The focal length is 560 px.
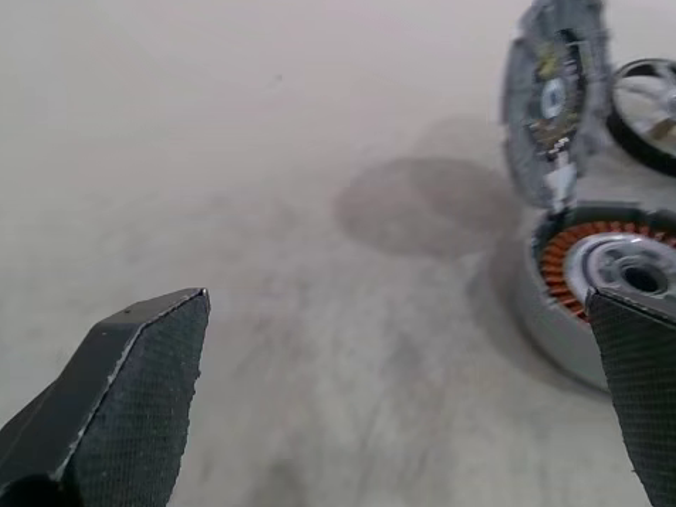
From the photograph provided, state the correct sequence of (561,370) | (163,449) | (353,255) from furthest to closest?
(353,255) → (561,370) → (163,449)

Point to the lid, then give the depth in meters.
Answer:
(550,94), 0.219 meters

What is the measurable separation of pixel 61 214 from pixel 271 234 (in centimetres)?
10.3

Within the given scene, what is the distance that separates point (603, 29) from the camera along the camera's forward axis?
9.15 inches

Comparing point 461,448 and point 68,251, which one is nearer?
point 461,448

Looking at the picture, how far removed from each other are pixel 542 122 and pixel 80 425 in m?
0.203

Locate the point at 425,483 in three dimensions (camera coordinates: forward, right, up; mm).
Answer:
(170, 27, -72)

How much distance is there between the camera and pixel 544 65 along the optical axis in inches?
8.22

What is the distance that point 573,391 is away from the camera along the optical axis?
195 millimetres

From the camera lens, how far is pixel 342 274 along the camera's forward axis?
0.783ft

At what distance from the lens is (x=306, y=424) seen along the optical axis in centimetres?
18.5

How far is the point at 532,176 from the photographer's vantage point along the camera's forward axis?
0.697ft

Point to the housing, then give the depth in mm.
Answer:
(634, 278), 212 mm

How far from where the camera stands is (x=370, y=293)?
23.0cm

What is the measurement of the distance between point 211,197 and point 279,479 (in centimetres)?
15.2

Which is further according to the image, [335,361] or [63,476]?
[335,361]

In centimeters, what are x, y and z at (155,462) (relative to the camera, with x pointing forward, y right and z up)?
(7.9, -2.6, -3.0)

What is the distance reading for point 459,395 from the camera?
19.4cm

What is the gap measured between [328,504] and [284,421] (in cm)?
3.2
